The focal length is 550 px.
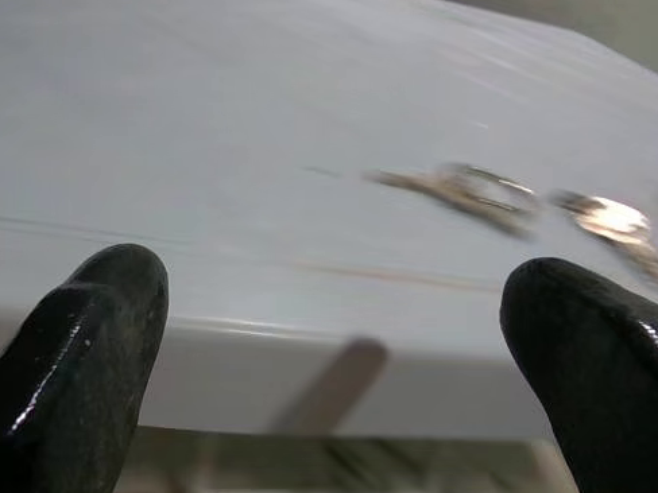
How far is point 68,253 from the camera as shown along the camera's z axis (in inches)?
5.79

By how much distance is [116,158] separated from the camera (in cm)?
19.9

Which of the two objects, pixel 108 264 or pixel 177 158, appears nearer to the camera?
pixel 108 264

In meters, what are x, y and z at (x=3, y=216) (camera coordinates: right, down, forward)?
(-0.094, -0.009, 0.152)

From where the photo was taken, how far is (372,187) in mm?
242

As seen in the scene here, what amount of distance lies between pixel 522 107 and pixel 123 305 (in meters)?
0.434

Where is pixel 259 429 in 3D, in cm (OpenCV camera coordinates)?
(-2.0, 5.3, 16.0)

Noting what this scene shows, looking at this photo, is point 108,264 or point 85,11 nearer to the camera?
point 108,264

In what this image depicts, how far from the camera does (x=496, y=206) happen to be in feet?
0.853

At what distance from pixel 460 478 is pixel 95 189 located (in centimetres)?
54.1

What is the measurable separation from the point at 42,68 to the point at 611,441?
27.3 centimetres

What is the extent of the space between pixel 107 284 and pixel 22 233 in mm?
87

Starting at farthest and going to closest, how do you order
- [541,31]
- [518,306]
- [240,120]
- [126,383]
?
[541,31]
[240,120]
[518,306]
[126,383]

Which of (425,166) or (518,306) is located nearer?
(518,306)

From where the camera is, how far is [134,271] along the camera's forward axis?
0.289ft

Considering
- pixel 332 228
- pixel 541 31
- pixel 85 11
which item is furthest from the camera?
pixel 541 31

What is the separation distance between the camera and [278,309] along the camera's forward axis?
0.153 meters

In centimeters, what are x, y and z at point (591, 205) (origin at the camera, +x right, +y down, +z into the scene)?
(13.9, -2.2, 29.4)

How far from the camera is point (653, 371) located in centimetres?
6.8

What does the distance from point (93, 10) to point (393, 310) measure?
318 mm

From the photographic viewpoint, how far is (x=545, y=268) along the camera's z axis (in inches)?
3.77

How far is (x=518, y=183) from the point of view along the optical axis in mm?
294
